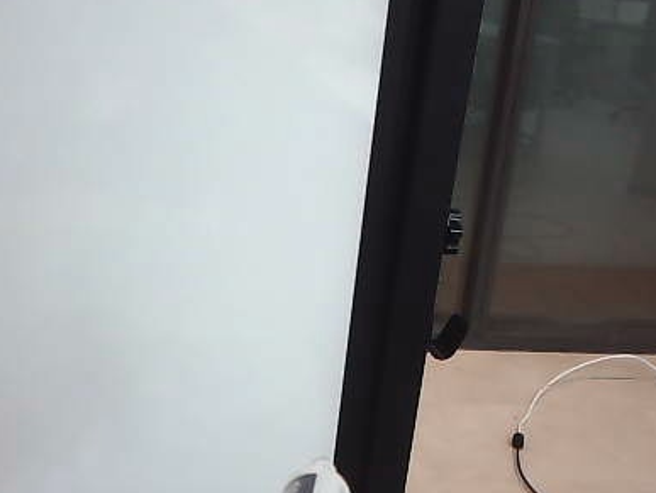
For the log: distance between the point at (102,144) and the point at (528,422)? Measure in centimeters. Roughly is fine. 184 centimetres
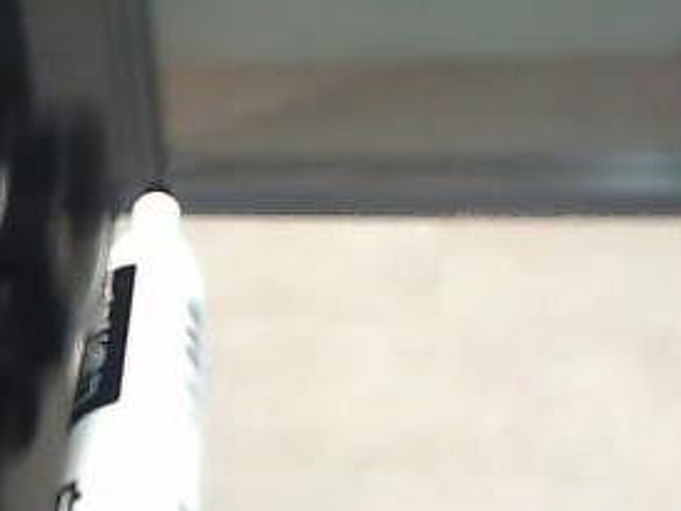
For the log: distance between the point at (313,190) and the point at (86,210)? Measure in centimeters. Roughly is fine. 168 centimetres
